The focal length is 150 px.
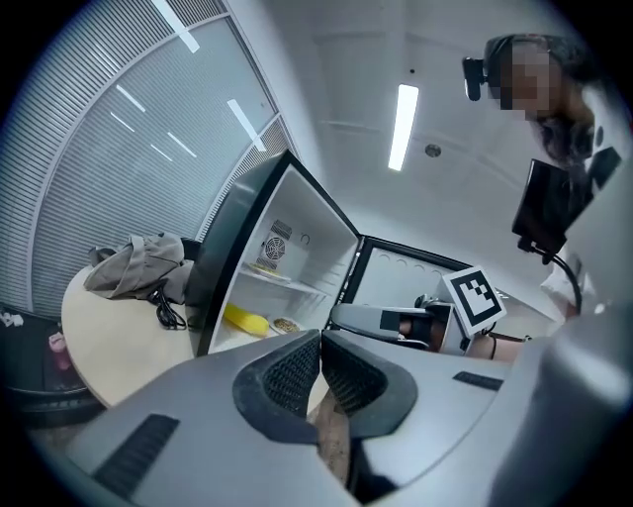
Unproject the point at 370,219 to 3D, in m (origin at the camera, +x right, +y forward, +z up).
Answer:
(1.008, 2.742, 0.661)

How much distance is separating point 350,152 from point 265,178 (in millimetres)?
3005

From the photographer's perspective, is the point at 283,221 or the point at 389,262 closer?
the point at 389,262

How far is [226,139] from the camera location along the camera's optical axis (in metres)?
0.894

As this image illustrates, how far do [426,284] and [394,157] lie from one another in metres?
1.990

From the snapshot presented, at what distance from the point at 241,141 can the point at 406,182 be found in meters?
3.002

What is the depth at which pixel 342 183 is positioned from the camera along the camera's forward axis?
309.3 cm

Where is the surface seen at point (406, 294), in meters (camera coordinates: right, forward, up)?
(0.274, 0.418, -0.127)

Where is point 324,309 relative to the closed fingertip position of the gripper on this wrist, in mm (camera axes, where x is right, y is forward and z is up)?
(17, 406, -146)

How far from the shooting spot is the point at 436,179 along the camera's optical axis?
7.312 feet

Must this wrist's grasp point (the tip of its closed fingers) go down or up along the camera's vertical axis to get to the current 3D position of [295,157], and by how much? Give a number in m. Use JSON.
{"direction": "up", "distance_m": 0.251}

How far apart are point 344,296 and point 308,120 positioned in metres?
2.281

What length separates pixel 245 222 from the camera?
24.0cm

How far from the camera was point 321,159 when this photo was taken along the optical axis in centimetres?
236.6

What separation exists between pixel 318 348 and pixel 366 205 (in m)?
3.075

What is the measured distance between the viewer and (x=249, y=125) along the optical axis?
100.8cm

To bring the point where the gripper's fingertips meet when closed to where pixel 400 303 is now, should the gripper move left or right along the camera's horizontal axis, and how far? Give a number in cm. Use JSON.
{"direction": "right", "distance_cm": 24.7}

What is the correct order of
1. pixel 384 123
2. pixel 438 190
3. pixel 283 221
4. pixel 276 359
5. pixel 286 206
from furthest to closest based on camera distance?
pixel 438 190 > pixel 384 123 > pixel 283 221 > pixel 286 206 > pixel 276 359

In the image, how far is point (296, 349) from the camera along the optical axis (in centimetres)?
7.8

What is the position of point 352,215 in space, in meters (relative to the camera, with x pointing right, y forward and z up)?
(0.686, 2.863, 0.760)

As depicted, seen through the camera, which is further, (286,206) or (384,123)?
(384,123)

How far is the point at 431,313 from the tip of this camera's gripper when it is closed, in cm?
10.2

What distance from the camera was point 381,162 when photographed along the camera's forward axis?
248.6 cm

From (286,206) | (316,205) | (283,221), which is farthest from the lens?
(283,221)

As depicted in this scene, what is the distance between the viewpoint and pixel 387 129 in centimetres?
181.9

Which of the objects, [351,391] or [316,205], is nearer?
[351,391]

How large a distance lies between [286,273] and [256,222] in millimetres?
354
